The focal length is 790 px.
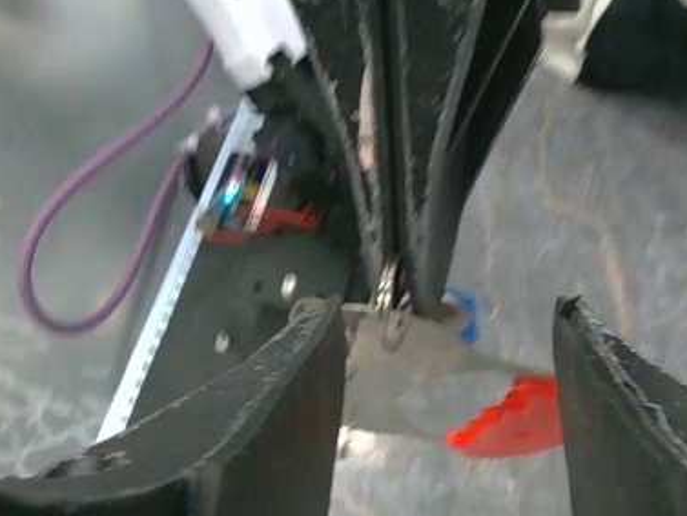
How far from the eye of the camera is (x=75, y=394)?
49.8 centimetres

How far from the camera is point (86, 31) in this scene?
62.6 centimetres

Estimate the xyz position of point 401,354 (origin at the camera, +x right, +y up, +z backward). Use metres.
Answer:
(0.014, -0.022, -0.184)

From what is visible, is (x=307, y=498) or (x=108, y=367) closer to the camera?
(x=307, y=498)

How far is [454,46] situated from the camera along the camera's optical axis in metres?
0.144

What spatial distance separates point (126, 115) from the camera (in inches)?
23.15

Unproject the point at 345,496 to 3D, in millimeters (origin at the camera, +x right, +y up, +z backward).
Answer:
(3, -136, -461)

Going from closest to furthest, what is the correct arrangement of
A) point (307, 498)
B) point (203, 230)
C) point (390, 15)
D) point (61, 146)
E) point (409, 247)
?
point (307, 498)
point (390, 15)
point (409, 247)
point (203, 230)
point (61, 146)

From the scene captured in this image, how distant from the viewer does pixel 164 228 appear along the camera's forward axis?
545 millimetres

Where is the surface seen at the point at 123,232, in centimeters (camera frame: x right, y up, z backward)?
(-14.2, 1.8, -54.6)

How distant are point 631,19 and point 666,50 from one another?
0.104 ft

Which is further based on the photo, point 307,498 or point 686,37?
point 686,37

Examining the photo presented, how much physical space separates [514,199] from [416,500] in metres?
0.211

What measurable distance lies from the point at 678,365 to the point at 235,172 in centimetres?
32.2

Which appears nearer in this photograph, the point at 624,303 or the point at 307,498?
the point at 307,498

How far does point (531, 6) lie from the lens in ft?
0.573

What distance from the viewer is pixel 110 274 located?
53.2 centimetres

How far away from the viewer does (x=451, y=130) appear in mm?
160

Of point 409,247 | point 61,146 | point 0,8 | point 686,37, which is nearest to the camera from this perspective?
point 409,247

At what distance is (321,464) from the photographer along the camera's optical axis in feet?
0.405

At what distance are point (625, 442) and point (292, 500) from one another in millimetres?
43

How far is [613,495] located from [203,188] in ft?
1.601

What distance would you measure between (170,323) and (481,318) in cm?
19.5
